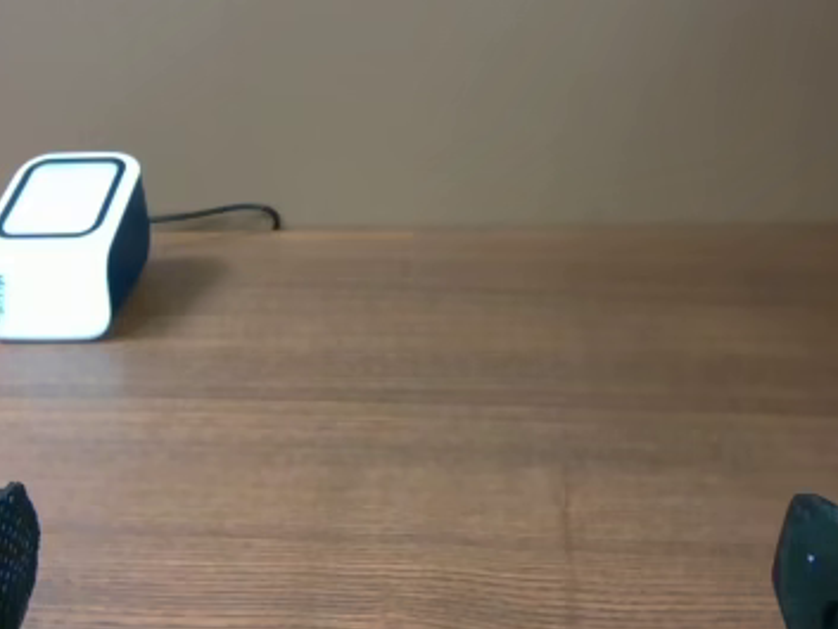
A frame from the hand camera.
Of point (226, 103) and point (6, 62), point (226, 103) is lower.
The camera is 10 inches above the table.
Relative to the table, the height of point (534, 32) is 6 inches.
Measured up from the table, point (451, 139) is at 3 inches.
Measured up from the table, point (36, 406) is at 0 inches.
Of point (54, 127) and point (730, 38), point (54, 127) is lower.
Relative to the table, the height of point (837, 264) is 0 inches.
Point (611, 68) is 5 inches above the table.
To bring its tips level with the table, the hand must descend 7 inches.
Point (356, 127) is 3 inches above the table.
